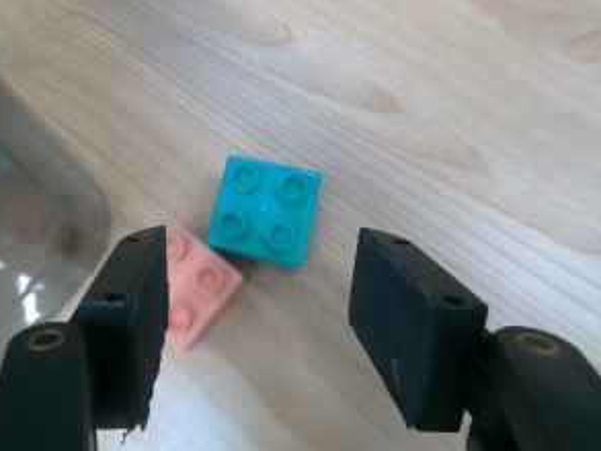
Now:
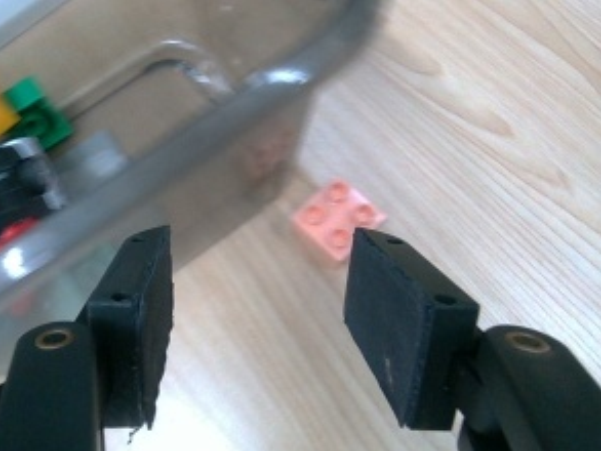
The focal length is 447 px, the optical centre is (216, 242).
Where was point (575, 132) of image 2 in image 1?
[482, 88]
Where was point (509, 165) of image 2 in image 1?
[403, 153]
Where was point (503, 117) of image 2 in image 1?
[385, 86]
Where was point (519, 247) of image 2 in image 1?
hidden
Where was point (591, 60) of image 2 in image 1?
out of view
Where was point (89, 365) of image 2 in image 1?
on the gripper
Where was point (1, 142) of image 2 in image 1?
out of view
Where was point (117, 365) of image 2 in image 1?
on the gripper
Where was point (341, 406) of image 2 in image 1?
out of view
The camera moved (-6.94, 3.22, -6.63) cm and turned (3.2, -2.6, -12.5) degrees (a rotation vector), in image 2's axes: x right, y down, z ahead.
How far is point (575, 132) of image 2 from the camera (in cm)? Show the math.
In image 1: (482, 88)
Lens distortion: small
Corrected for the turn = (482, 88) rotated by (-3.2, 2.6, 12.5) degrees = (531, 175)
Shift in x = 531 - 575 = -44 px
Pixels from centre = 531 - 216 = 315 px
Depth = (focal length · move right - pixels from centre · move ahead) / shift = (447 · (-6.94) - 315 · (-6.63)) / (-44) = (-3102.18 - (-2088.45)) / (-44) = -1013.73 / (-44) = 23.0 cm
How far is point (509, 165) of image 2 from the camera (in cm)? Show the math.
In image 1: (403, 153)
Lens distortion: small
Corrected for the turn = (403, 153) rotated by (-3.2, 2.6, 12.5) degrees = (438, 222)
Shift in x = 438 - 509 = -71 px
Pixels from centre = 438 - 216 = 222 px
Depth = (focal length · move right - pixels from centre · move ahead) / shift = (447 · (-6.94) - 222 · (-6.63)) / (-71) = (-3102.18 - (-1471.86)) / (-71) = -1630.32 / (-71) = 23.0 cm
